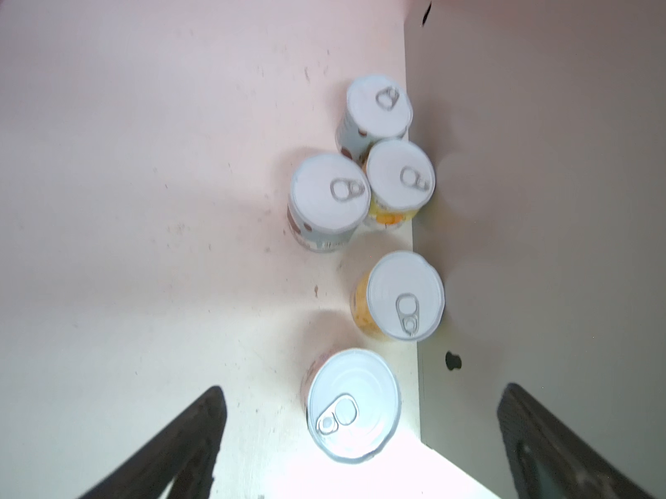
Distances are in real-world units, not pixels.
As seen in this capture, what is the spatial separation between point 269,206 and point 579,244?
26.5cm

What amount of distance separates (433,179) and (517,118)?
0.346 feet

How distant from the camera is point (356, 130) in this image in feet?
0.96

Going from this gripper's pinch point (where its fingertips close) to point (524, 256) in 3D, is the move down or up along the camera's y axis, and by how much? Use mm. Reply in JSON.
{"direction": "up", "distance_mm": 45}

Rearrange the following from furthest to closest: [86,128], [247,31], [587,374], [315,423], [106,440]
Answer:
[247,31]
[86,128]
[106,440]
[315,423]
[587,374]

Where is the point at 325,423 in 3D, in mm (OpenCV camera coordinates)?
(-4, 118, 205)

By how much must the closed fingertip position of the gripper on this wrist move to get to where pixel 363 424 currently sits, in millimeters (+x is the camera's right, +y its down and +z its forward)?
(15, 72, 114)

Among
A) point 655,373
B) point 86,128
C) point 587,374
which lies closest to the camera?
point 655,373

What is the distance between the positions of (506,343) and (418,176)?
168 millimetres

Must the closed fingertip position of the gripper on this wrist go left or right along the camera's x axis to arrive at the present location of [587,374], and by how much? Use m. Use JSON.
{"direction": "right", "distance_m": 0.114}

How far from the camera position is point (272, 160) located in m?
0.32

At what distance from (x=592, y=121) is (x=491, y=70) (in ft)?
0.36

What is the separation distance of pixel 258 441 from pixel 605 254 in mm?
278

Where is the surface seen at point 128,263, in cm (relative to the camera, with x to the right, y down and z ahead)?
(-18.2, 1.2, 27.1)

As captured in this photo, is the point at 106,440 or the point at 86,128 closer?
the point at 106,440

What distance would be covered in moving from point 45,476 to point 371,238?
31.4 cm

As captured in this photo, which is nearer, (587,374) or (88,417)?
(587,374)

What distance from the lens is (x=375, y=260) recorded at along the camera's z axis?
312 millimetres

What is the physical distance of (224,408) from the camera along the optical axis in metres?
0.10

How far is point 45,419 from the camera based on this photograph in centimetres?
23.5

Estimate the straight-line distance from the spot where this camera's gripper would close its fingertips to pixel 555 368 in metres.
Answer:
0.12

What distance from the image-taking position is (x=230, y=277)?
28.3 cm

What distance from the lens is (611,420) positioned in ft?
0.37

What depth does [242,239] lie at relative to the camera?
0.965ft

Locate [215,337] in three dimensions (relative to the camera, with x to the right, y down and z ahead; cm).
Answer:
(-10.5, 7.5, 26.7)

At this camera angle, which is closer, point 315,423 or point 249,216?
point 315,423

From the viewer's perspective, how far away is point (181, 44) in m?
0.34
